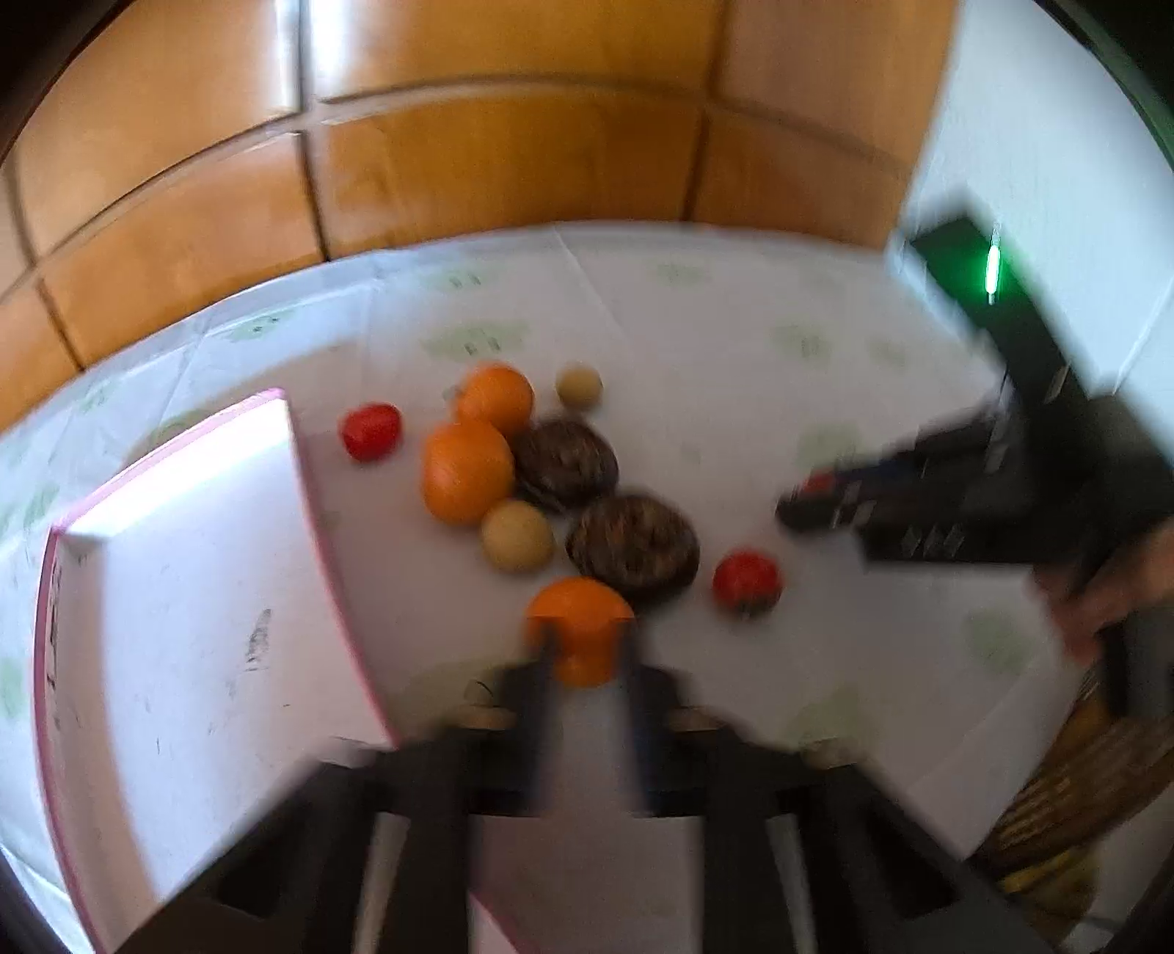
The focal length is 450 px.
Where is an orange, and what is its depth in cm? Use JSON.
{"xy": [579, 624], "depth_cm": 12.5}
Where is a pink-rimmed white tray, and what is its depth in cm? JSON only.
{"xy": [205, 587], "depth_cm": 14.3}
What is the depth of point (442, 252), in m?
0.328
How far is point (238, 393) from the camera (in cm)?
21.7
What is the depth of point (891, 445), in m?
0.243
